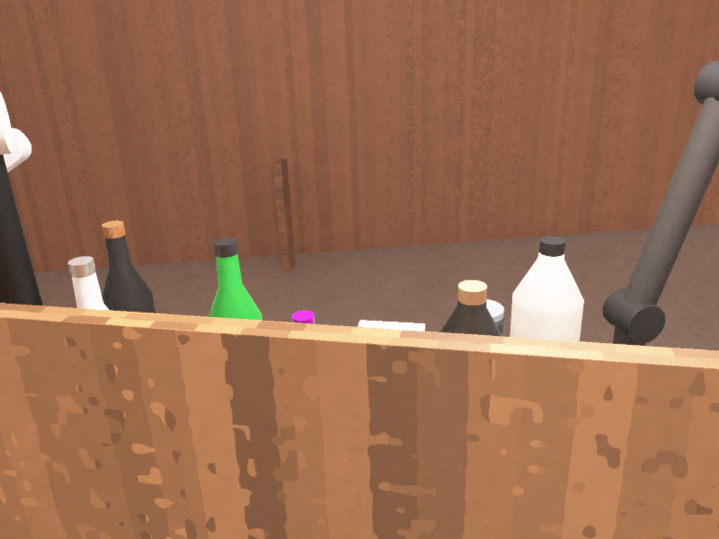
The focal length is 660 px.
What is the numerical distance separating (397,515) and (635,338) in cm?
58.9

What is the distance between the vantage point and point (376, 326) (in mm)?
1125

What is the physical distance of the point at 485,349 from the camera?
0.39 metres

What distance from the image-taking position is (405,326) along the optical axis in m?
1.12

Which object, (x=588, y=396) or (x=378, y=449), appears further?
(x=378, y=449)

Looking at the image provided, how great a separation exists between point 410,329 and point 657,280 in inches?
15.56

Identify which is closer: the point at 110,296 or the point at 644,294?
the point at 644,294

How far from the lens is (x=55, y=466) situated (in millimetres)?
492

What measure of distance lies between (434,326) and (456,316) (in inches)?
89.61

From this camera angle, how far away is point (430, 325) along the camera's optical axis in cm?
296.9

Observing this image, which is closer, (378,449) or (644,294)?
(378,449)

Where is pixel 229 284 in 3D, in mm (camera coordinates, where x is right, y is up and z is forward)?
(-174, -20, 885)

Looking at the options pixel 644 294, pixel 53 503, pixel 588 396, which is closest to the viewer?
pixel 588 396

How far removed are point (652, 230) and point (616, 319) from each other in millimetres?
132

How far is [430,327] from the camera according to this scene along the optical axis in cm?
295.4

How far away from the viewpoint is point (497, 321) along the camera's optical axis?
3.562 feet

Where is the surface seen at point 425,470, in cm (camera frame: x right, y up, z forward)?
(4.3, -12.9, 42.5)

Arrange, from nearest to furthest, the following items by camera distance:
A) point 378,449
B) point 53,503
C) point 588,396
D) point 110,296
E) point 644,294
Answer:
point 588,396, point 378,449, point 53,503, point 644,294, point 110,296

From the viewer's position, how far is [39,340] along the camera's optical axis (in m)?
0.45

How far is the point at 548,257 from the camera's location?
0.81 metres

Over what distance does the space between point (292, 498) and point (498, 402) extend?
164 mm

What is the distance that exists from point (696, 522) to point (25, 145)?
3.397ft

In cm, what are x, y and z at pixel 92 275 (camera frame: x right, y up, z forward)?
(-33.8, -0.7, 83.3)
